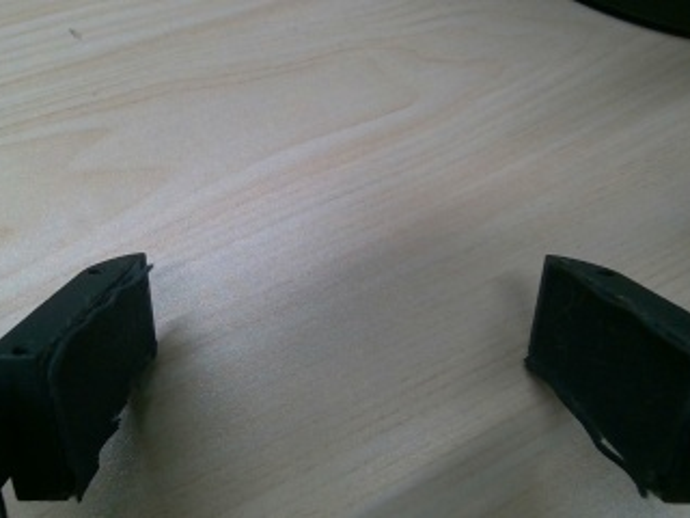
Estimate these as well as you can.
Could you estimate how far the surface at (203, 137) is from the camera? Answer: about 128 mm
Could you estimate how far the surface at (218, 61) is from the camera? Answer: about 143 mm
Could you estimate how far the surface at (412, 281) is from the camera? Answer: about 112 mm
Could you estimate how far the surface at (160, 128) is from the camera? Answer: about 129 mm
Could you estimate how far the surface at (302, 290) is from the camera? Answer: about 109 mm
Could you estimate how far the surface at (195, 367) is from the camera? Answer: about 99 mm
